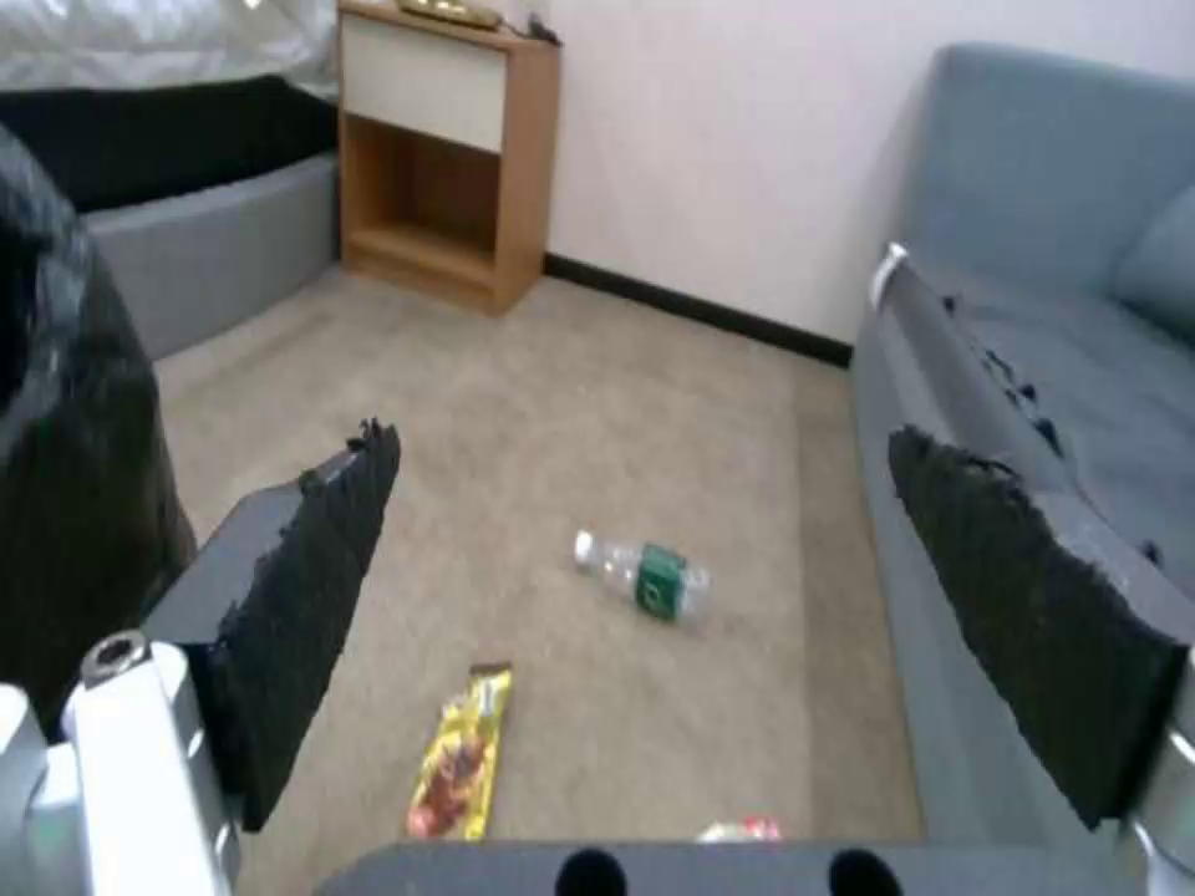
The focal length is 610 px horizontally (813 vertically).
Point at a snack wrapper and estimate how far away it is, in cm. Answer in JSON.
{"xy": [454, 788], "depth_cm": 56.2}
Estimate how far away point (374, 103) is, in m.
1.30
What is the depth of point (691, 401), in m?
1.26
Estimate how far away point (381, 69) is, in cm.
126.9
